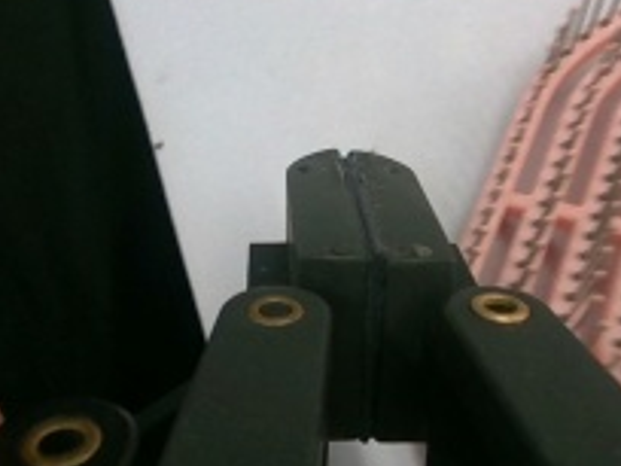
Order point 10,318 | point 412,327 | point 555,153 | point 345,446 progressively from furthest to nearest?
point 10,318 > point 555,153 > point 345,446 > point 412,327

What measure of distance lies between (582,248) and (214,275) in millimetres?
77

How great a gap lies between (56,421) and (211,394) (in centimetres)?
1.5

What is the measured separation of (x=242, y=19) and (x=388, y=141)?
5.3cm

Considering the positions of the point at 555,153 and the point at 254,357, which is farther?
the point at 555,153

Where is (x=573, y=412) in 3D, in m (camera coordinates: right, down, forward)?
(0.023, 0.016, 0.059)

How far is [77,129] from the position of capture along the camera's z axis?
27.9 cm

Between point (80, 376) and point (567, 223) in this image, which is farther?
point (80, 376)

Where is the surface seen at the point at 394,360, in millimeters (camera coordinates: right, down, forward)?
(10, 16, 84)

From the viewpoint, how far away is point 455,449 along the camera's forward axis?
7.4cm

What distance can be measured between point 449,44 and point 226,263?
0.078 meters

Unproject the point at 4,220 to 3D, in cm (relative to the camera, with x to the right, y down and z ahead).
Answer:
(-12.4, -0.5, 26.6)

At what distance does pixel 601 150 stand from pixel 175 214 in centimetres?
9.6

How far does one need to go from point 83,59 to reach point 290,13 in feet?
0.484

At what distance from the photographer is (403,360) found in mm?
84

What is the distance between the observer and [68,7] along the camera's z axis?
28.5cm

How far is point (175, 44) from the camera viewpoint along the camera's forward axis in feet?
0.551

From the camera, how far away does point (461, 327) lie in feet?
0.237

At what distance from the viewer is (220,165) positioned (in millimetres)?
151

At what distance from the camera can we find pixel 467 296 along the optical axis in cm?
7.8

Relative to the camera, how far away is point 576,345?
2.73 inches

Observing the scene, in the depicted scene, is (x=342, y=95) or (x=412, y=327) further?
(x=342, y=95)

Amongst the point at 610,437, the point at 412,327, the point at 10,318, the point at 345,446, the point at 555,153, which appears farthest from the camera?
the point at 10,318
